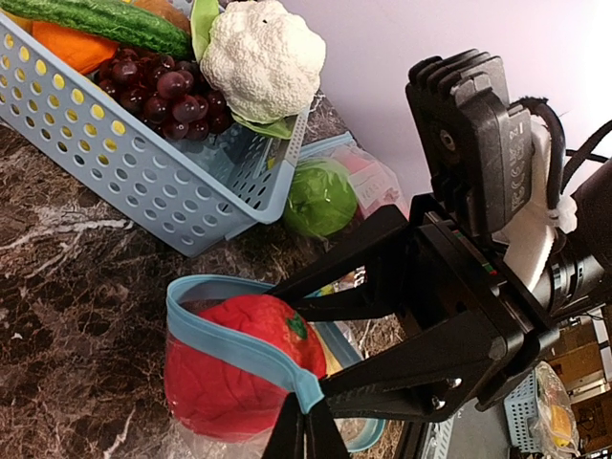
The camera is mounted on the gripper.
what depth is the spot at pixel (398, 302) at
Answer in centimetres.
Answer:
17.5
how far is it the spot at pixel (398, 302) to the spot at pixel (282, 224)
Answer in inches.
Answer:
6.9
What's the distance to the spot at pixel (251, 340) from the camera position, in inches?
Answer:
4.0
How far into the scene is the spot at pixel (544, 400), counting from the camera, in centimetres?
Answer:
53.7
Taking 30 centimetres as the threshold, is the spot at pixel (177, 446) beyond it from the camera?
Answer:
No.
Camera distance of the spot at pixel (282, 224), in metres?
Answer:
0.327
